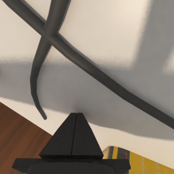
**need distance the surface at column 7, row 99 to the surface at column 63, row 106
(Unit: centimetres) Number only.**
16.2

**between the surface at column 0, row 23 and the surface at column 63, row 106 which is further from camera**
surface at column 63, row 106

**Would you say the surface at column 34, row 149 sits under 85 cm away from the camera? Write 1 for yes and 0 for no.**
1

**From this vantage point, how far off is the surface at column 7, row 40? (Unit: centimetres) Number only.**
7.0

